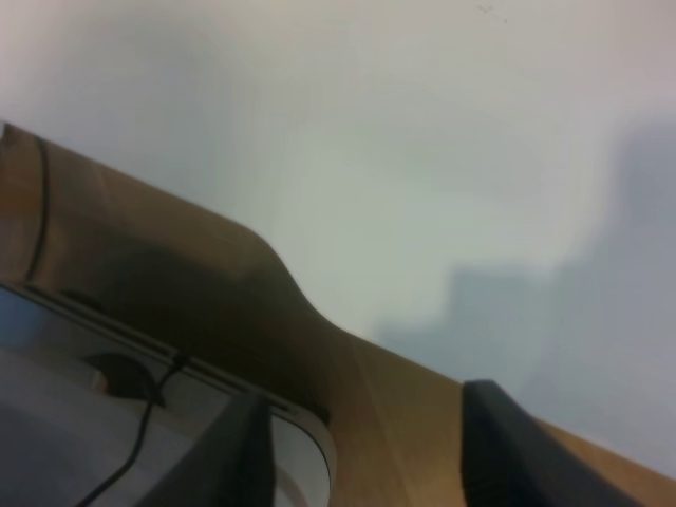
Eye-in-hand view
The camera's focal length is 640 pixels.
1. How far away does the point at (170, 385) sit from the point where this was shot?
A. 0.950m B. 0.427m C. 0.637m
C
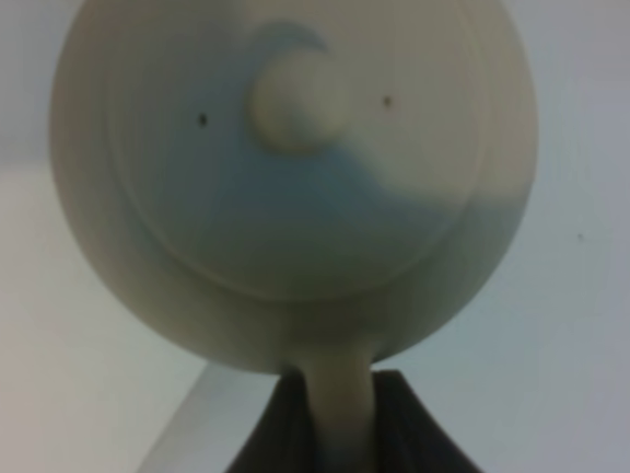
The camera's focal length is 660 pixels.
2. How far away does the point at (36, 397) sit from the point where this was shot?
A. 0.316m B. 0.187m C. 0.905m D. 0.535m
A
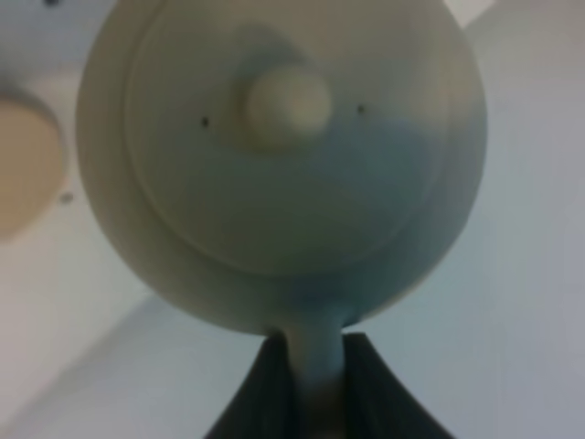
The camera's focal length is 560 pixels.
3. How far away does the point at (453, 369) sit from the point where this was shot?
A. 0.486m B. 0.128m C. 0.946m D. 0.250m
A
